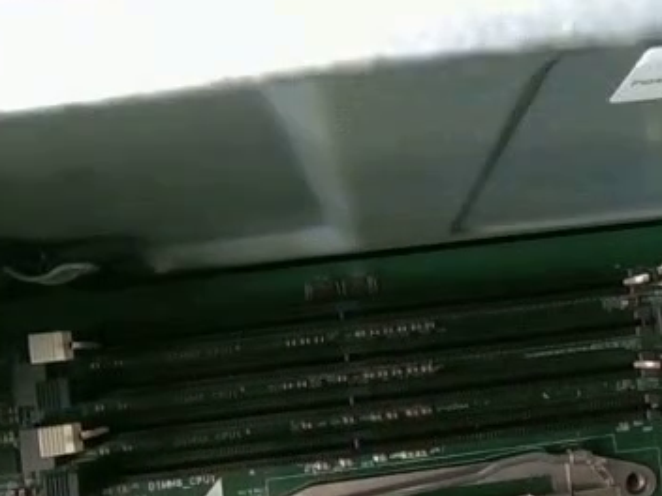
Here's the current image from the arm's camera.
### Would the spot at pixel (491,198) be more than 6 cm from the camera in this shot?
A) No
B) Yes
B

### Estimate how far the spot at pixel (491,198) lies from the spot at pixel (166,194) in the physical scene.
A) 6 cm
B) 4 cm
A

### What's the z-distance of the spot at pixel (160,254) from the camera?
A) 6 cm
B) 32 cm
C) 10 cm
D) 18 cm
D

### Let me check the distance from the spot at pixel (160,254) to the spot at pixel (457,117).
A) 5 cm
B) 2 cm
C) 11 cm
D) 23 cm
C

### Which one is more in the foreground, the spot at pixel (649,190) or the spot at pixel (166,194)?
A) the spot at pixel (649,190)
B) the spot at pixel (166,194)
B

